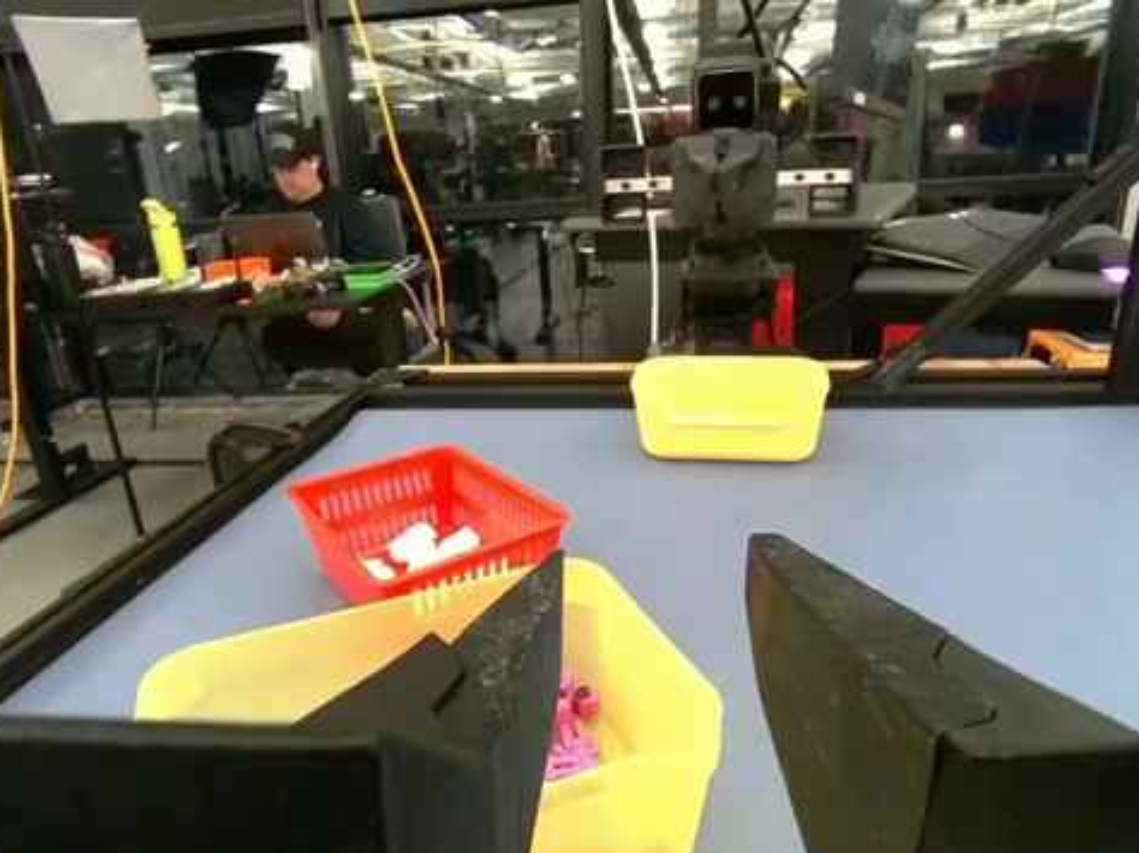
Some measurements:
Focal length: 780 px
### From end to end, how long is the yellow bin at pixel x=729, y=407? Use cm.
14.3cm

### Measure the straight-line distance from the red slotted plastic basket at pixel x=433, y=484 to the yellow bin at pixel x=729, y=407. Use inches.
10.3in

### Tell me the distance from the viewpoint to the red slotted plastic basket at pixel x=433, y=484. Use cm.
52.6cm

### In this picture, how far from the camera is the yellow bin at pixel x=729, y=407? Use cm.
64.7cm

